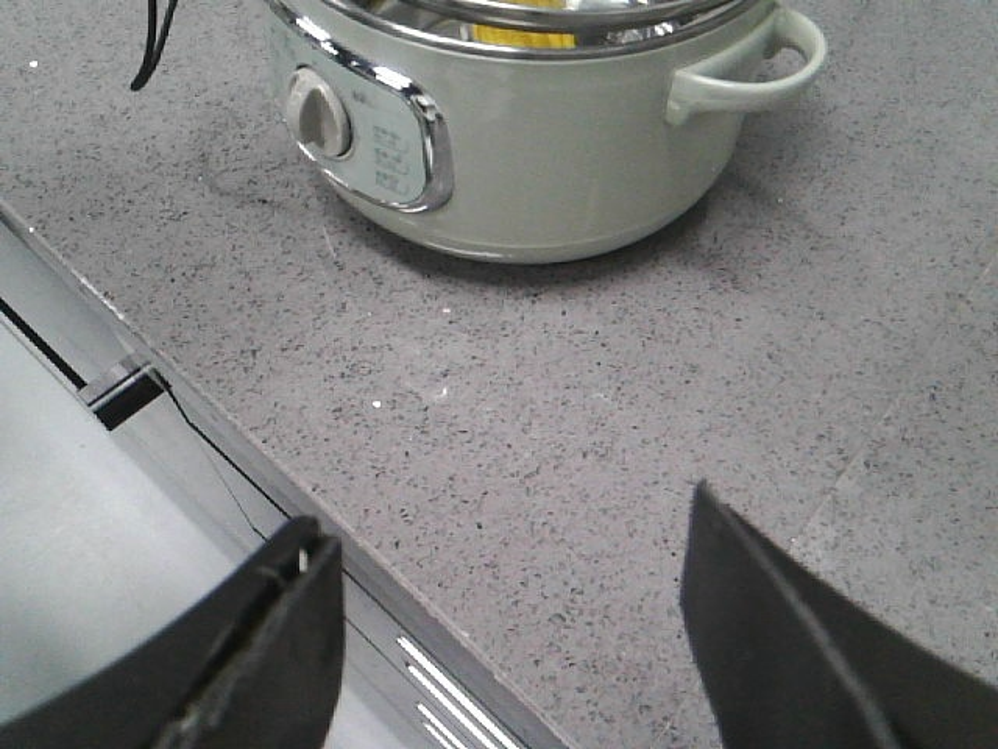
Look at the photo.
jaw tips to the pot at pixel (552, 141) forward along the tool axis: 22.9 cm
TCP lateral offset to the pot at pixel (552, 141): right 1.9 cm
